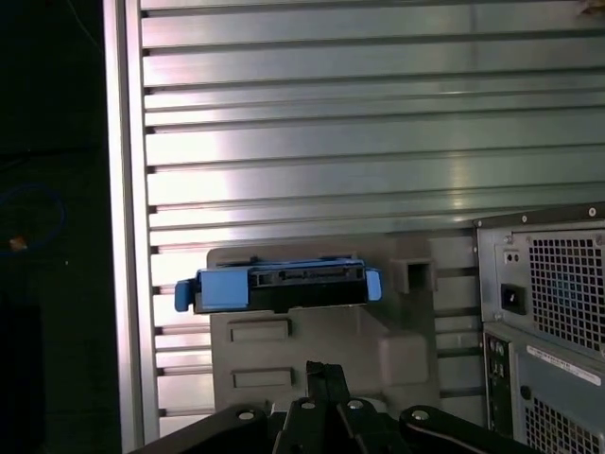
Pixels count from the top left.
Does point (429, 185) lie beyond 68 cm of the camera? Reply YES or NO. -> NO.
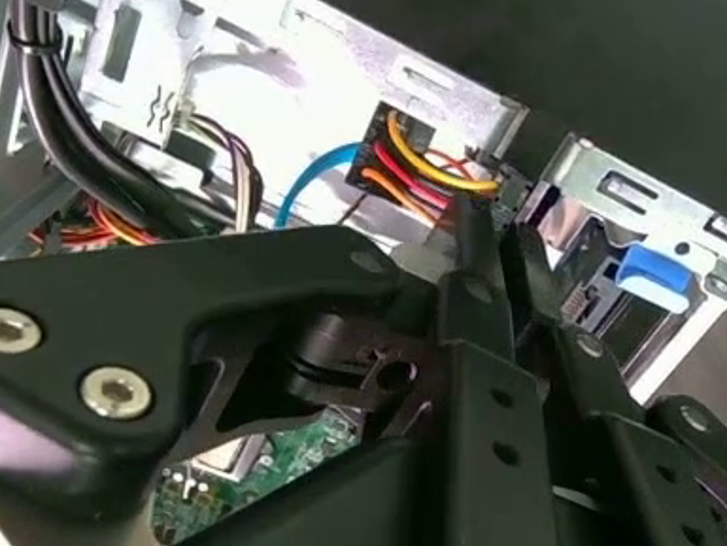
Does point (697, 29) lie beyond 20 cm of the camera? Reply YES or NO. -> NO.
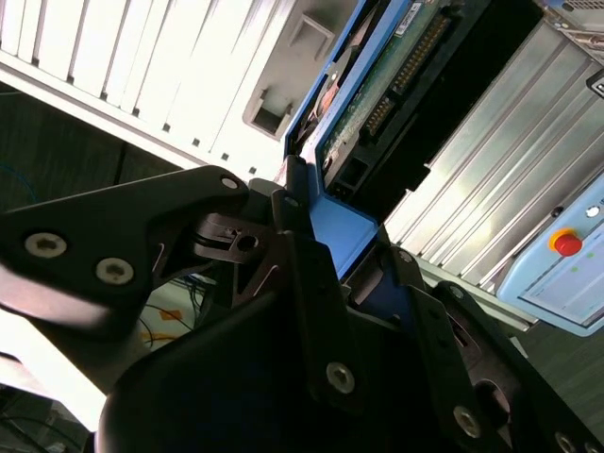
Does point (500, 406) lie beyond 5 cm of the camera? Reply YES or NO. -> YES.
